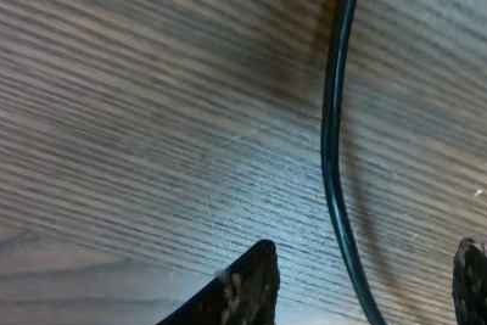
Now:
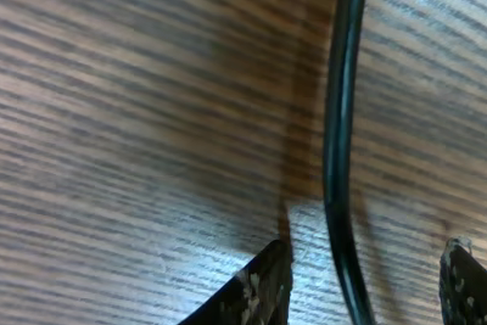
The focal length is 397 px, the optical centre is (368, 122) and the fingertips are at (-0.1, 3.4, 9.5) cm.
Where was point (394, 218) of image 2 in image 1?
[376, 184]
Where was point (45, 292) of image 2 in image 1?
[129, 228]
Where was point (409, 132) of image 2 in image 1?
[386, 120]
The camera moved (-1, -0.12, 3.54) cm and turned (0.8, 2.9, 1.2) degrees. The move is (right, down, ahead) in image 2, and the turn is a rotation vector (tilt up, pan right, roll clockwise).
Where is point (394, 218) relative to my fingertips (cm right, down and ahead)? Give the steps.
In image 1: (376, 184)
Lens distortion: small
Corrected for the turn = (376, 184) rotated by (-0.8, -2.9, -1.2) degrees = (357, 190)
Shift in x = 357 - 394 = -37 px
Pixels from centre = 357 - 368 = -11 px
Depth = (focal length * move right - pixels from centre * move ahead) / shift = (397 * (-1) - (-11) * 3.54) / (-37) = (-397 - (-38.94)) / (-37) = -358.06 / (-37) = 9.7 cm
Right of the camera = (x - centre x) * depth / focal length = (394 - 368) * 9.7 / 397 = 0.6 cm
Down from the camera = (y - centre y) * depth / focal length = (218 - 122) * 9.7 / 397 = 2.3 cm
From the fingertips = (right, down, depth) - fingertips = (0.6, 2.3, 9.7) - (-0.1, 3.4, 9.5) = (0.7, -1.1, 0.2) cm
If I closed now, would that point be between the fingertips? maybe
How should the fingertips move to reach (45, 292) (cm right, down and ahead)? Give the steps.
In image 1: (129, 228)
Lens distortion: small
Corrected for the turn = (129, 228) rotated by (-0.8, -2.9, -1.2) degrees = (102, 243)
Shift in x = 102 - 45 = 57 px
Pixels from centre = 102 - 368 = -266 px
Depth = (focal length * move right - pixels from centre * move ahead) / shift = (397 * (-1) - (-266) * 3.54) / 57 = (-397 - (-941.64)) / 57 = 544.64 / 57 = 9.6 cm
Right of the camera ≈ -7.9 cm
Down from the camera ≈ 4.2 cm
From the fingertips = (right, down, depth) - fingertips = (-7.9, 4.2, 9.6) - (-0.1, 3.4, 9.5) = (-7.8, 0.8, 0.1) cm
If I closed now, would that point be between the fingertips? no
